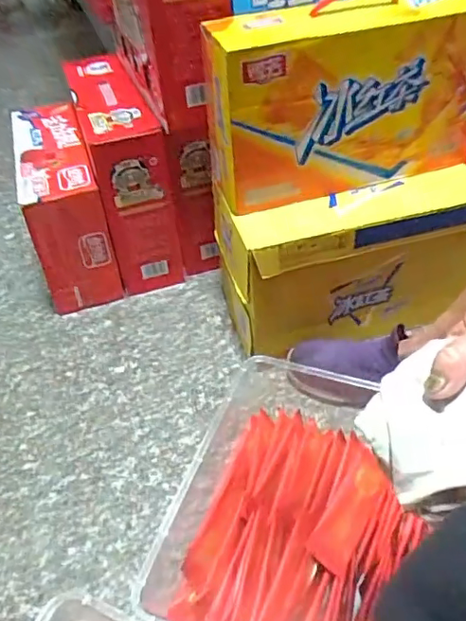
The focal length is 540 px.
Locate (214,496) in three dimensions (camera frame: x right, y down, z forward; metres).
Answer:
(-0.023, 0.232, 0.678)

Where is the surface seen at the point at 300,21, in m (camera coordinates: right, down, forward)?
(0.081, -0.346, 0.642)

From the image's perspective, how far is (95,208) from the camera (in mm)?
857

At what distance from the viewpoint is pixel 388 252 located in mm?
728

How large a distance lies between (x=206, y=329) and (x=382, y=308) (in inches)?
11.19

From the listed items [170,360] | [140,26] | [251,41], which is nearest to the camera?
[251,41]

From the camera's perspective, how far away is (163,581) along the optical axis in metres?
0.609

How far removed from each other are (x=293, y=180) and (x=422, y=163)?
0.651ft

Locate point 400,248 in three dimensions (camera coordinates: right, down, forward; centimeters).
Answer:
(22.7, -8.4, 73.0)

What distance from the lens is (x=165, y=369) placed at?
0.846 meters

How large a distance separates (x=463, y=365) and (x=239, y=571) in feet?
1.107

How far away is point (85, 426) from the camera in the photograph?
2.574 ft

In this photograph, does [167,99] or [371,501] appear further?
[167,99]

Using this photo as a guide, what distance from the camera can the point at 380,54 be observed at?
629 mm

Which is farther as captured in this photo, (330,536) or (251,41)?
(251,41)

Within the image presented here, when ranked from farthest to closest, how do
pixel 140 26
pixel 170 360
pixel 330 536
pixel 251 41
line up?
pixel 170 360 > pixel 140 26 > pixel 251 41 > pixel 330 536

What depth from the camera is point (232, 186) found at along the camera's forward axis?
27.50 inches

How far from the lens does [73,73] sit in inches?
39.81

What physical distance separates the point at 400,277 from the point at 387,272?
2.7 cm

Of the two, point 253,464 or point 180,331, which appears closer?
point 253,464

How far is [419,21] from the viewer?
2.027 ft

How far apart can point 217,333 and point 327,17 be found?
480mm

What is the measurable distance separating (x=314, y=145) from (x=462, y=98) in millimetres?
208
